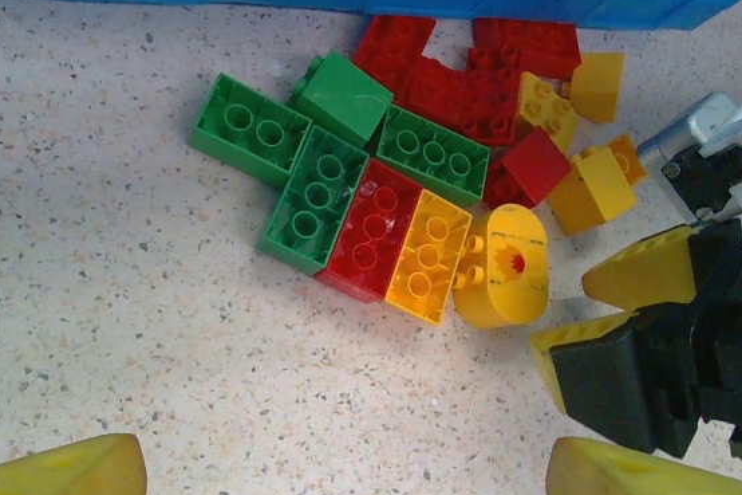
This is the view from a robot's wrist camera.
Hand placement for shoving the studs-up green brick at pixel column 249, row 132 toward the gripper: right or left side of it, from the camera's view?
=> left
If the wrist camera were rolled a half turn about its viewing axis before the shot, which side of the sorted green brick at pixel column 439, row 158 would the studs-up green brick at pixel column 249, row 132 appear on, right or left?
=> right
